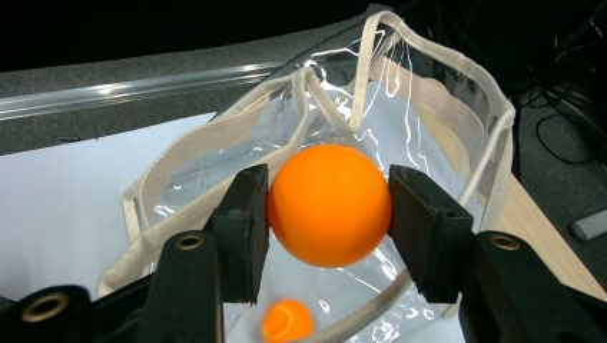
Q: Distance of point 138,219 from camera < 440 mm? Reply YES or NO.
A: YES
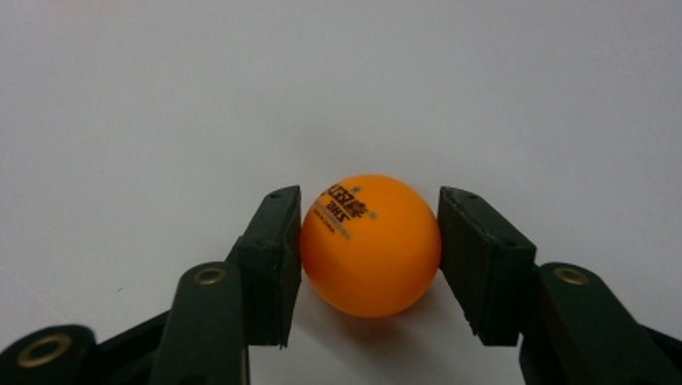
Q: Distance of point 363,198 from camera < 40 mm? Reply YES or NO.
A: NO
